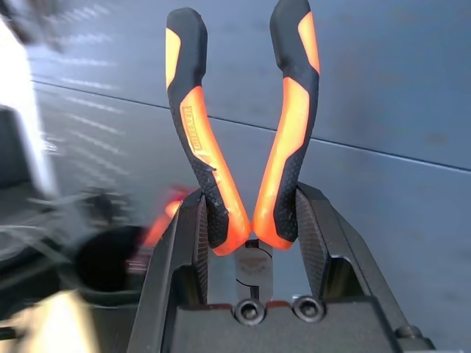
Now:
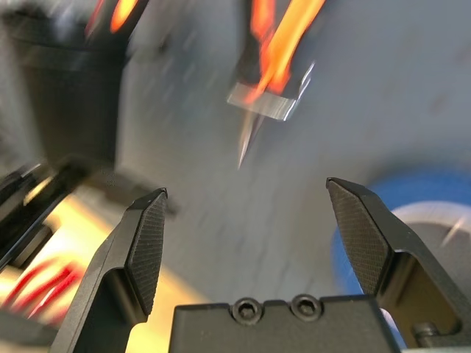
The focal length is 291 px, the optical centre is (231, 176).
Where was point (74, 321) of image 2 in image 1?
on the gripper
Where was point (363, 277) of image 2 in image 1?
on the gripper
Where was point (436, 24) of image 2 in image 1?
[439, 304]
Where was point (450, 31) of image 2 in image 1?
[454, 314]
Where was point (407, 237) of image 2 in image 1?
on the gripper
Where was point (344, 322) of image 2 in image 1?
on the gripper
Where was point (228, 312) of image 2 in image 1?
on the gripper
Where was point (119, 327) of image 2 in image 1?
on the gripper
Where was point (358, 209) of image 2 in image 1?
on the gripper
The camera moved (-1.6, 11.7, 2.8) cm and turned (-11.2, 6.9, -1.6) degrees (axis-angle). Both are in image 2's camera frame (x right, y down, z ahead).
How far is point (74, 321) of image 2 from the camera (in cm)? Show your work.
In image 1: it moves with the camera, so can't triangulate
Depth ≈ 6.6 cm
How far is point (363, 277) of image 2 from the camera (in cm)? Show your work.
In image 1: it moves with the camera, so can't triangulate
Depth ≈ 9.7 cm
